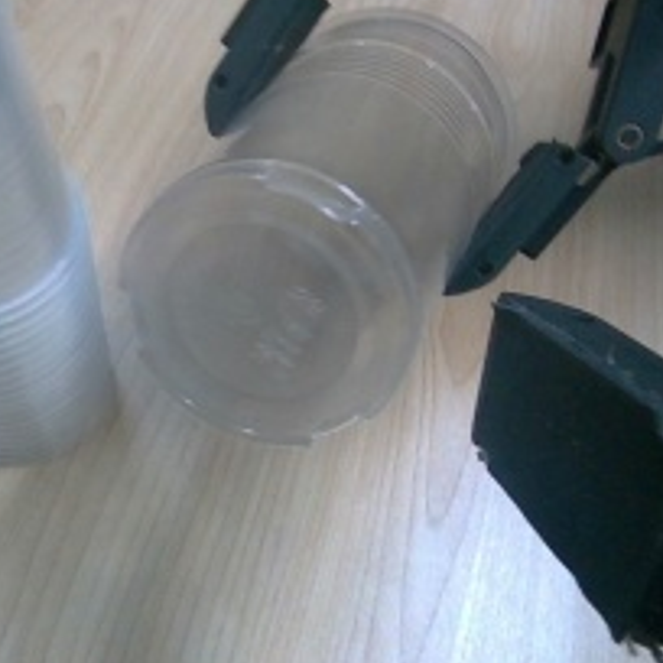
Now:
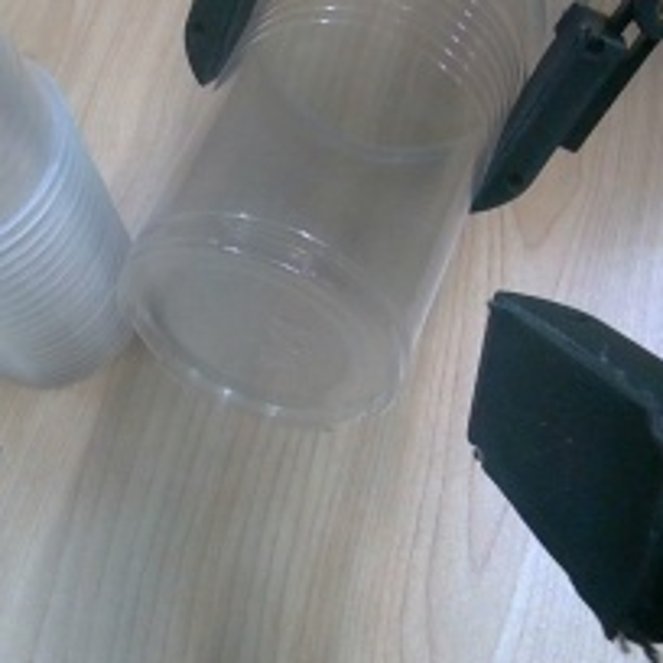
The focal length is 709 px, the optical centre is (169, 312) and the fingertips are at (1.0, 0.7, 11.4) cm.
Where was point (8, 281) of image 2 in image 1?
out of view
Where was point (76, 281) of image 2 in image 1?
[55, 369]
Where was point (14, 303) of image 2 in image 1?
[0, 375]
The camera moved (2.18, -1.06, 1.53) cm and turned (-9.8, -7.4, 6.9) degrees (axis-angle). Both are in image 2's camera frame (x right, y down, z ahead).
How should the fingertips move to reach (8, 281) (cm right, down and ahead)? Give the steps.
Match in image 1: out of view, so can't triangulate
Estimated depth ~ 18.7 cm
Right of the camera = (x - centre x) * depth / focal length = (8 - 169) * 18.7 / 709 = -4.2 cm
Down from the camera = (y - centre y) * depth / focal length = (281 - 312) * 18.7 / 709 = -0.8 cm
From the fingertips = (right, down, depth) - fingertips = (-4.2, -0.8, 18.7) - (1.0, 0.7, 11.4) = (-5.2, -1.5, 7.3) cm
Between the fingers? no
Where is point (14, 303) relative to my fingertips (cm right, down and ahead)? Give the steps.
Match in image 1: (0, 375)
Lens distortion: small
With the camera's turn undone = (0, 375) rotated by (9.8, 7.4, -6.9) degrees = (96, 267)
Shift in x = 96 - 14 = 82 px
Pixels from centre = 96 - 169 = -73 px
Depth = (focal length * move right - pixels from centre * move ahead) / shift = (709 * 2.18 - (-73) * 1.53) / 82 = (1545.62 - (-111.69)) / 82 = 1657.31 / 82 = 20.2 cm
Right of the camera = (x - centre x) * depth / focal length = (14 - 169) * 20.2 / 709 = -4.4 cm
Down from the camera = (y - centre y) * depth / focal length = (303 - 312) * 20.2 / 709 = -0.3 cm
From the fingertips = (right, down, depth) - fingertips = (-4.4, -0.3, 20.2) - (1.0, 0.7, 11.4) = (-5.4, -1.0, 8.8) cm
Between the fingers? no
